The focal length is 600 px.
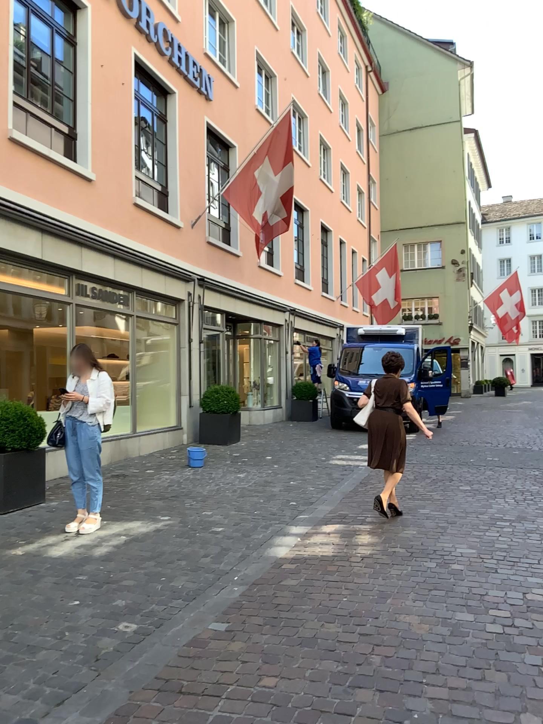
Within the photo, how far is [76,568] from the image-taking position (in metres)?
4.20

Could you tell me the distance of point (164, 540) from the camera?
4.89 metres

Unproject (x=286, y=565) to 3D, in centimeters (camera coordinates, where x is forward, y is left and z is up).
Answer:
(421, -9, -144)

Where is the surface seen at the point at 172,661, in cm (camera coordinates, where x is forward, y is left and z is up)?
(288, 48, -144)

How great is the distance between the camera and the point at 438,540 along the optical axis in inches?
184

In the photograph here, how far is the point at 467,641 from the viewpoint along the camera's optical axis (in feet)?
9.79

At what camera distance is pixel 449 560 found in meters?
4.22

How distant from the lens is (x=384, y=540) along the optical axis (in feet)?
15.5

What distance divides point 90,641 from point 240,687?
934mm

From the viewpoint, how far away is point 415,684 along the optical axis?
260cm

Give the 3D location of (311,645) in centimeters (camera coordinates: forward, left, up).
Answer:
(299, -19, -141)

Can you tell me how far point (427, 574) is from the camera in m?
3.94

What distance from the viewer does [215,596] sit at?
3699 mm

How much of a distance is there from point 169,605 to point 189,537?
1.39 metres
